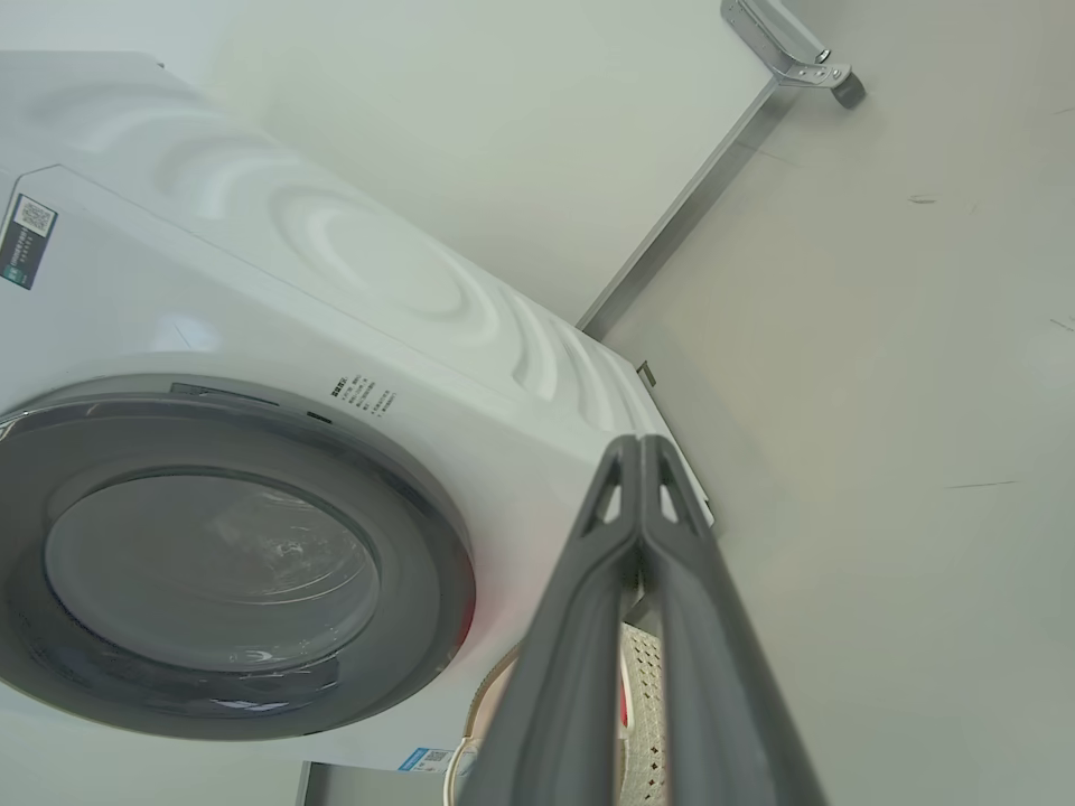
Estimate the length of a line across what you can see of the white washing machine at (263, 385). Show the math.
Real size ≈ 73.8 cm
Endpoints: (209, 739), (298, 157)
Size in pixels = √((298 - 209)² + (739 - 157)²) = 589 px
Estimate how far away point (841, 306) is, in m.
0.73
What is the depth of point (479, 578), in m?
0.64
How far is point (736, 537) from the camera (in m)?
0.70
